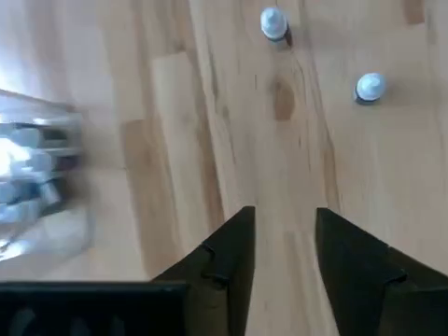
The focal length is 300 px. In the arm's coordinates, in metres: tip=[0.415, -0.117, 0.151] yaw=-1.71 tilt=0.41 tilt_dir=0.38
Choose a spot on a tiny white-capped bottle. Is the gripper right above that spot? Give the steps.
Tiny white-capped bottle: at (371, 85)
Where the gripper would land: (313, 194)
Offset right in the picture ≈ 0.040 m
Offset up in the picture ≈ 0.073 m
Picture right, in the arm's axes = (cos(yaw), sin(yaw)) = (cos(-1.71), sin(-1.71)) = (-0.139, -0.990)
Picture up, in the arm's axes = (-sin(yaw), cos(yaw)) = (0.990, -0.139)
Move = offset right · picture right + offset up · picture up = 0.040 · (-0.139, -0.990) + 0.073 · (0.990, -0.139) = (0.067, -0.050) m
New position = tip + move = (0.415, -0.117) + (0.067, -0.050) = (0.482, -0.167) m
Distance to move = √(0.067² + (-0.050)²) = 0.084 m
Lined up (within 0.02 m)? 0.084 ≥ 0.02, so no
